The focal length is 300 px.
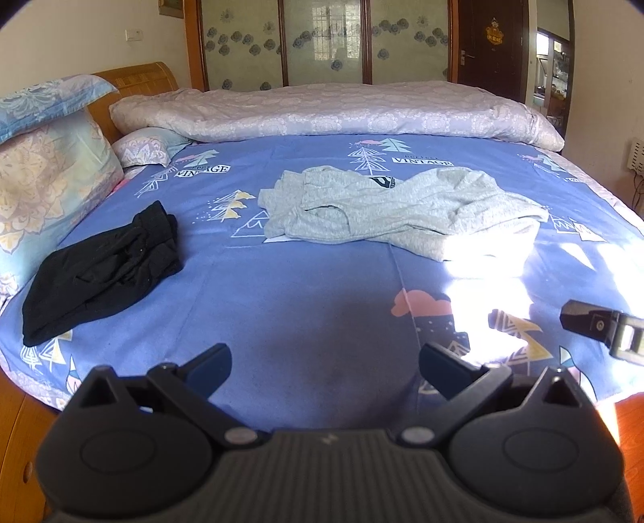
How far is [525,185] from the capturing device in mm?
578

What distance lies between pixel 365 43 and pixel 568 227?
2.08 metres

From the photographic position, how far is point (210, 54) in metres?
1.69

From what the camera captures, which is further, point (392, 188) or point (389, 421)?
point (392, 188)

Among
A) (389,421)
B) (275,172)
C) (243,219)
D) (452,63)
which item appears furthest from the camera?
(452,63)

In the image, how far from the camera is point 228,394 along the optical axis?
0.24 meters

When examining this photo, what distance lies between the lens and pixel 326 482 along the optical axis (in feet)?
0.15

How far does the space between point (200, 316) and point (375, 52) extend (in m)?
2.28

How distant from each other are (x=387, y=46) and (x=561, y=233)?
2078 mm

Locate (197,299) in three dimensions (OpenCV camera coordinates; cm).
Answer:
(-15.9, 2.1, 33.8)

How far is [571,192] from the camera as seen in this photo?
22.07 inches

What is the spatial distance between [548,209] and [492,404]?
0.61 metres

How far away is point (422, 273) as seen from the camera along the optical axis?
349mm

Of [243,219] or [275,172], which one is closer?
[243,219]

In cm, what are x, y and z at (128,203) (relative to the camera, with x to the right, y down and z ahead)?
(-49.1, -19.1, 59.4)

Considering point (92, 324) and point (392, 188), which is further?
point (392, 188)

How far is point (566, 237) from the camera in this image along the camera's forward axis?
404 mm

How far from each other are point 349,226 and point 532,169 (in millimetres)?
652

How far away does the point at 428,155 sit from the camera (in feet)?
2.34

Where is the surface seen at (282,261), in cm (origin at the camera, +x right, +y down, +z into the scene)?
(-6.1, -2.7, 38.7)

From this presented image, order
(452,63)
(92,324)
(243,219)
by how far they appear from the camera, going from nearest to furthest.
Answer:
1. (92,324)
2. (243,219)
3. (452,63)

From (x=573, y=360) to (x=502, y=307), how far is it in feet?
0.35

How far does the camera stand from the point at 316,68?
183.4 centimetres
